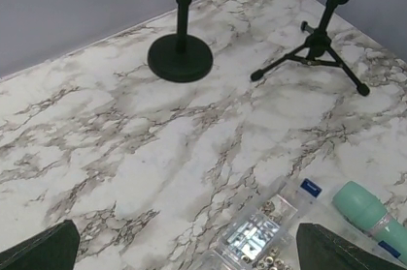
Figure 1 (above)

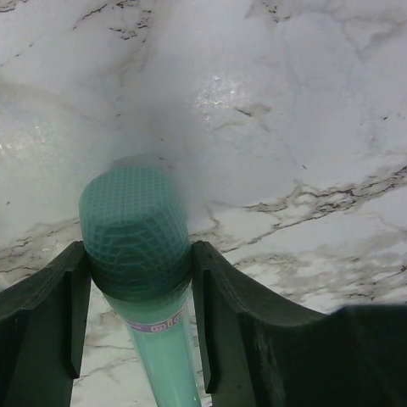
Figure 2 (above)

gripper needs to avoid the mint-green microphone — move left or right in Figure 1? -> left
